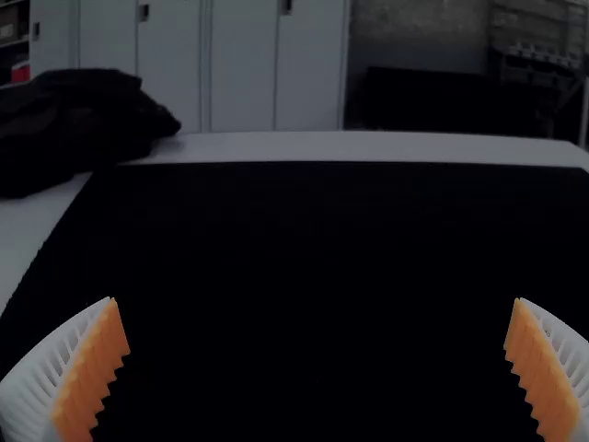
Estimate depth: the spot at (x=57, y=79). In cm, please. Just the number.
85.5

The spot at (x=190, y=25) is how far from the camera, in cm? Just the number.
320.8

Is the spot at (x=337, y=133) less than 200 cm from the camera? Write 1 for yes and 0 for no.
1

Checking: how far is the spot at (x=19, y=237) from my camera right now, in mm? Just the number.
603

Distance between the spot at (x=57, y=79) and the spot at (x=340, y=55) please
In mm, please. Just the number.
2815

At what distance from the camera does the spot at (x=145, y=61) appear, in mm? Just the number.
3285

